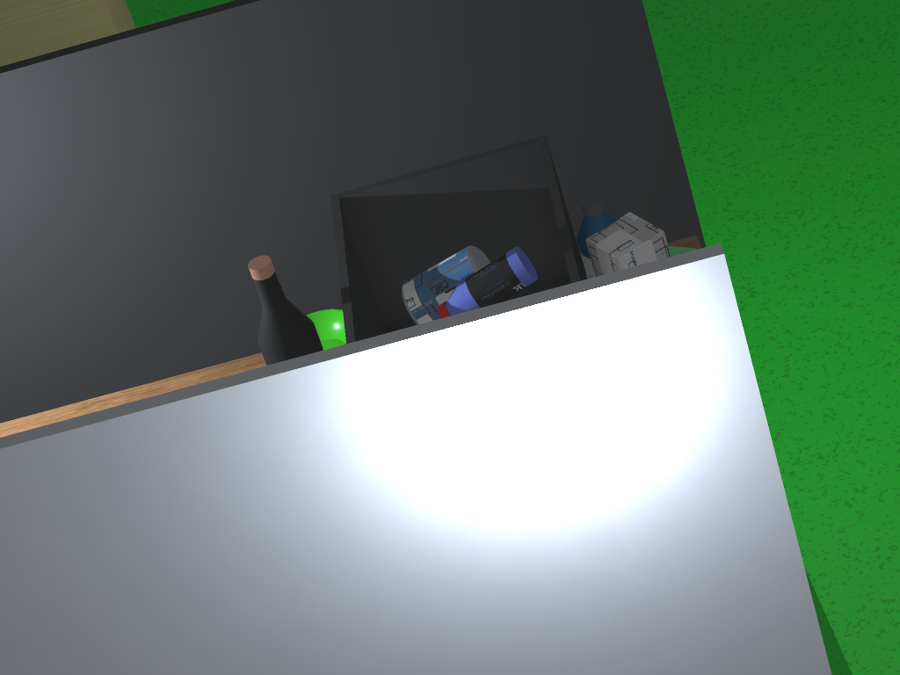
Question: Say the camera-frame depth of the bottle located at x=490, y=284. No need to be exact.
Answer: Roughly 344 cm

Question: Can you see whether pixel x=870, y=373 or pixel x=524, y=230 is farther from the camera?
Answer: Pixel x=870, y=373

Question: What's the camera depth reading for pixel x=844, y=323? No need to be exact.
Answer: Roughly 457 cm

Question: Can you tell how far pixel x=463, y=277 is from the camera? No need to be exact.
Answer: Roughly 351 cm

